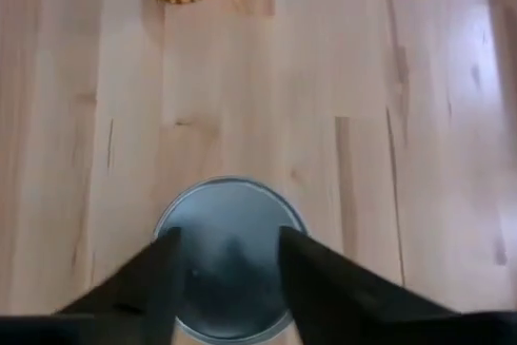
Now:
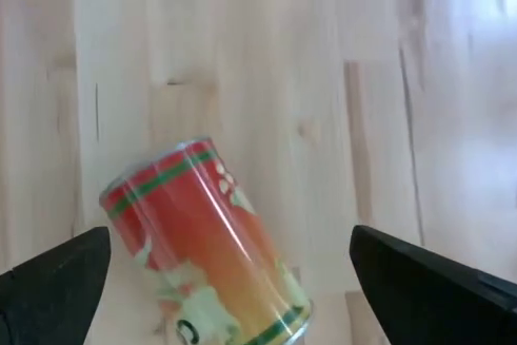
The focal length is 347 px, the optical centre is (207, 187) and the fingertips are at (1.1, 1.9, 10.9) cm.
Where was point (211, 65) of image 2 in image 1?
[215, 112]
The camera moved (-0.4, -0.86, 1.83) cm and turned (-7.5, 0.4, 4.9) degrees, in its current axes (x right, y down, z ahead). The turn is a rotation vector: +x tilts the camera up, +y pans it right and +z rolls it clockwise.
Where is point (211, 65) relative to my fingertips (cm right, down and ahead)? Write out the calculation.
In image 1: (215, 112)
Lens distortion: small
Without the rotation = (215, 112) rotated by (7.5, -0.4, -4.9) degrees = (204, 63)
Disparity in x = 204 - 211 = -7 px, too small to triangulate
Estimated depth ≈ 22.7 cm
Right of the camera = (x - centre x) * depth / focal length = (211 - 207) * 22.7 / 347 = 0.3 cm
Down from the camera = (y - centre y) * depth / focal length = (65 - 187) * 22.7 / 347 = -8.0 cm
From the fingertips = (right, down, depth) - fingertips = (0.3, -8.0, 22.7) - (1.1, 1.9, 10.9) = (-0.8, -9.9, 11.8) cm
Between the fingers? no
